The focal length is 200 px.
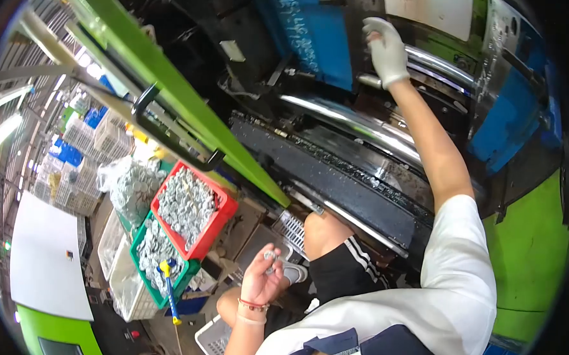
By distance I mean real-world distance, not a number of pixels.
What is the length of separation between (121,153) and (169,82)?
103.24 inches

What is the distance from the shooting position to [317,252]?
49.2 centimetres

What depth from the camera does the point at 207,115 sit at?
23.4cm

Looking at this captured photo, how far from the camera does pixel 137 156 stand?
0.94 meters

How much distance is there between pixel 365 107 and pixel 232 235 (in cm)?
81.6

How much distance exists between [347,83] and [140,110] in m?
0.45

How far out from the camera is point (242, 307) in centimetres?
32.8

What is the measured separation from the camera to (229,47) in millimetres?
380

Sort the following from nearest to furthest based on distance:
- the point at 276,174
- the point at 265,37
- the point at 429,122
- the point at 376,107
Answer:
the point at 429,122, the point at 265,37, the point at 276,174, the point at 376,107

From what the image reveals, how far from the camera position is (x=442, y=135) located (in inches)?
8.95

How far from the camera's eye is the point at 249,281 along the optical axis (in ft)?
1.13

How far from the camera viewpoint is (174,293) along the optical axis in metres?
0.49

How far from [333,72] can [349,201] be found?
34.6 cm

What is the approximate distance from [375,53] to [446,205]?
26.0cm

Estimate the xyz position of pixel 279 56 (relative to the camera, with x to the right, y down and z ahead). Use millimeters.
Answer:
(-10, -307, 431)

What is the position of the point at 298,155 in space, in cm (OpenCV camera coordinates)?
(4.4, -7.0, 62.0)

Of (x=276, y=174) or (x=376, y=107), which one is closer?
(x=276, y=174)

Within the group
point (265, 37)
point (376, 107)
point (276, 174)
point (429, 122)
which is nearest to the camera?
point (429, 122)

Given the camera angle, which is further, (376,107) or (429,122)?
(376,107)

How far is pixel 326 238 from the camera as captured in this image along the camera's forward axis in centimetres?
48.6

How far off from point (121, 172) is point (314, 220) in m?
0.80

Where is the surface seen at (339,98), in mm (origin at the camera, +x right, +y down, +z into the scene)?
(227, -326, 744)
